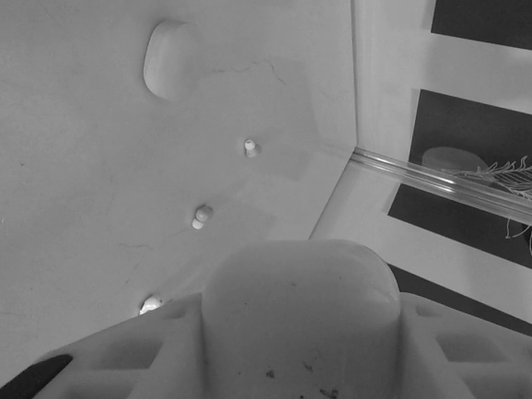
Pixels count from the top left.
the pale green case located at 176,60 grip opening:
4 centimeters
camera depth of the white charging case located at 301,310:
7 centimeters
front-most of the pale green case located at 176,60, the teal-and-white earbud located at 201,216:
the pale green case
